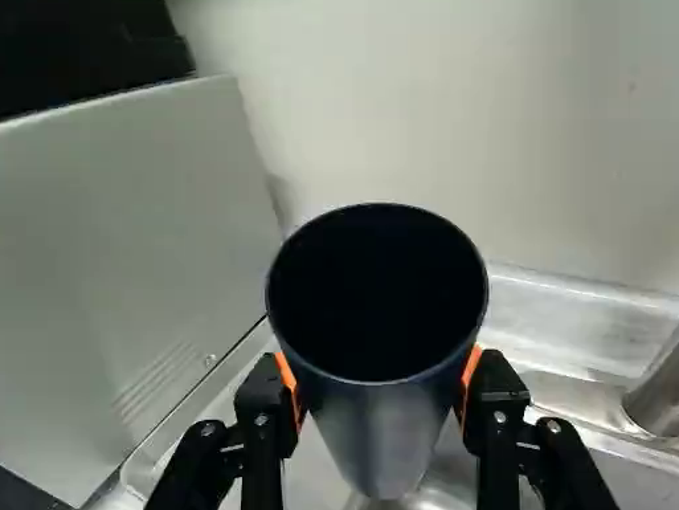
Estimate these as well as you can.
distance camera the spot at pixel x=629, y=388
29.6 cm
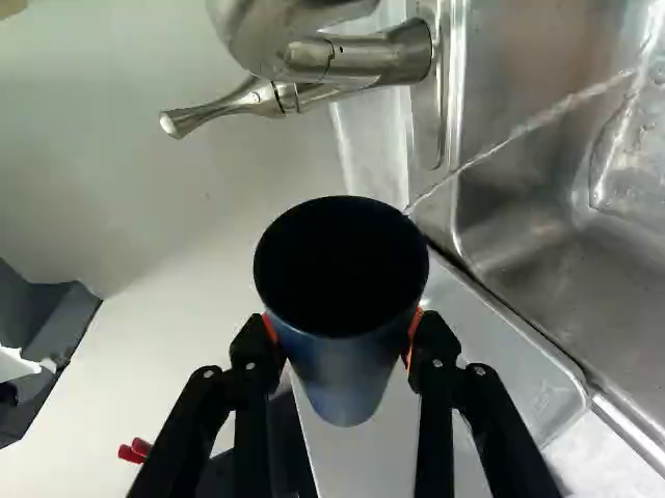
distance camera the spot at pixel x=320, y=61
17.6 cm
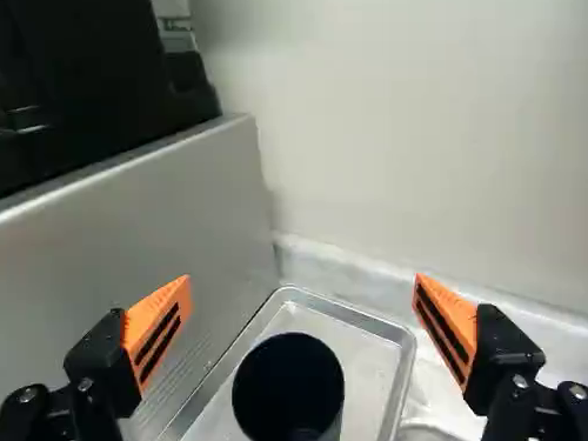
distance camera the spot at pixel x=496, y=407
9.4 cm
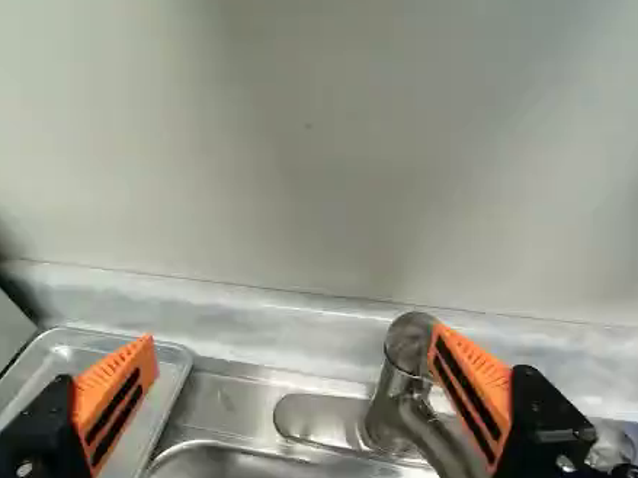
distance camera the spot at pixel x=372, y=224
34.5 cm
